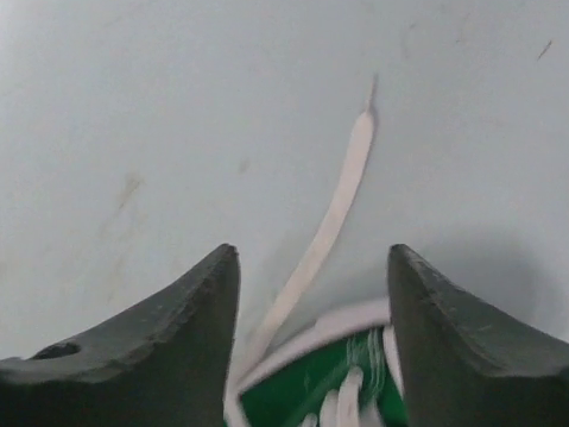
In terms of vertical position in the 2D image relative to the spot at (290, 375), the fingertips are further up.
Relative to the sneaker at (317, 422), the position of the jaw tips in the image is higher.
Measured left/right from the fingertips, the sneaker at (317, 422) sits 0.3 cm right.
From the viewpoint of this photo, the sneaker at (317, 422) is 25.8 cm away.
